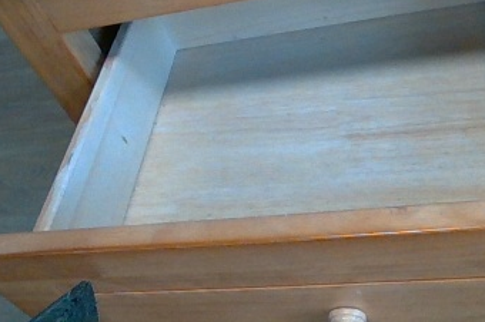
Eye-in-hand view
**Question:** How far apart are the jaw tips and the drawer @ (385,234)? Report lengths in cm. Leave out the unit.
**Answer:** 13.5

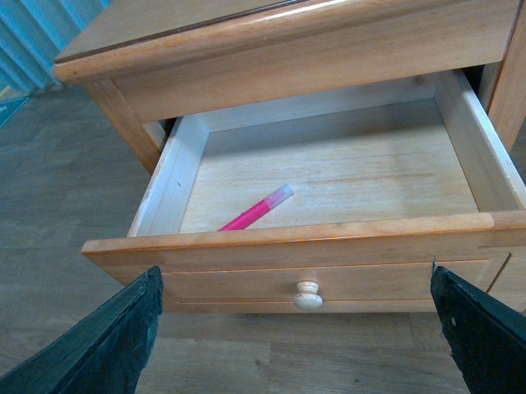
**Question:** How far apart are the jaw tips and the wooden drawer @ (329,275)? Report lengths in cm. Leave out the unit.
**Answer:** 17.9

